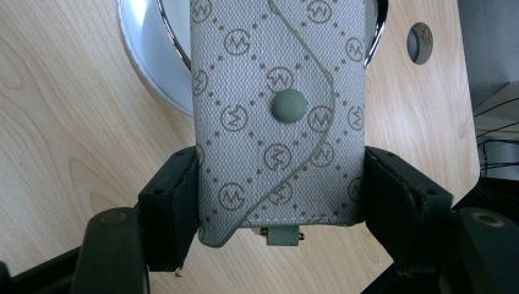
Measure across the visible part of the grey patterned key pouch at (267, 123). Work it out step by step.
True size ≈ 5.3 cm
Endpoints: (196, 123), (362, 123)
Apparent size = 362 − 196 = 166 px
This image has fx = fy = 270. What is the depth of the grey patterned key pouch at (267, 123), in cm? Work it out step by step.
Distance from the camera = focal length × true size ÷ apparent size = 270 × 5.3 ÷ 166 = 8.6 cm
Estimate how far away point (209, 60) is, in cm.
8.2
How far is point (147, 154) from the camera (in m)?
0.207
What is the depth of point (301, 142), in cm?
8.4
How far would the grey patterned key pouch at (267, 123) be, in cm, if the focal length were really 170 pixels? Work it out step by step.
Distance from the camera = focal length × true size ÷ apparent size = 170 × 5.3 ÷ 166 = 5.4 cm
